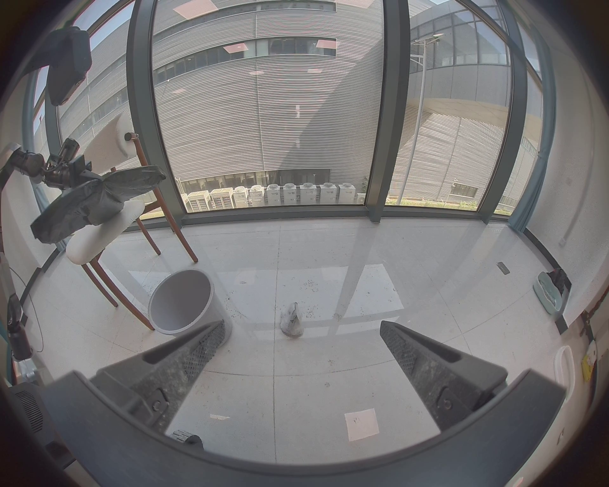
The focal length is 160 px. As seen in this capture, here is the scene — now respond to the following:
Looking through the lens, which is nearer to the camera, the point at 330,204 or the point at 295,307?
the point at 295,307

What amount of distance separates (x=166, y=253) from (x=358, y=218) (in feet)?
4.435

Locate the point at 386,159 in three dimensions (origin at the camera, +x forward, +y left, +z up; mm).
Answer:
(813, -472, 483)

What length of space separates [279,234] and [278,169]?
0.420 metres

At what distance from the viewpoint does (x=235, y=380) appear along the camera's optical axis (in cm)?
42.4

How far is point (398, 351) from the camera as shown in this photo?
2.84 inches

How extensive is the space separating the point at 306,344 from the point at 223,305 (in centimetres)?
38.5

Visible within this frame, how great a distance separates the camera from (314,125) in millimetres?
821

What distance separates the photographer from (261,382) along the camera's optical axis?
430mm

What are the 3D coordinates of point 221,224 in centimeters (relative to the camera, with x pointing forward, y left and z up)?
(111.2, 58.9, 14.1)

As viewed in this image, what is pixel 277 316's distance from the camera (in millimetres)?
619

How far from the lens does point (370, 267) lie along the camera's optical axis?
31.91 inches

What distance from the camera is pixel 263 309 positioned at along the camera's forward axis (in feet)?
2.104

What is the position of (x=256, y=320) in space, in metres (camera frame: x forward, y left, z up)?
(0.605, 0.185, -0.300)

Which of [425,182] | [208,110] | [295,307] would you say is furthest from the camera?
[425,182]

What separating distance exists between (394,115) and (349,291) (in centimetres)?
92.1

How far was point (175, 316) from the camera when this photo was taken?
0.456 meters

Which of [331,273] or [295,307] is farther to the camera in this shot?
[331,273]

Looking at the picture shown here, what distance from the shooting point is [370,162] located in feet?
3.200

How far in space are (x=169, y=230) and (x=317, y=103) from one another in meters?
1.356

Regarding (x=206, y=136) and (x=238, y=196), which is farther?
(x=238, y=196)

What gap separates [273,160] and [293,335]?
0.951 m

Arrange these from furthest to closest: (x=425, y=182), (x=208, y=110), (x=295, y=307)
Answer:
(x=425, y=182), (x=208, y=110), (x=295, y=307)
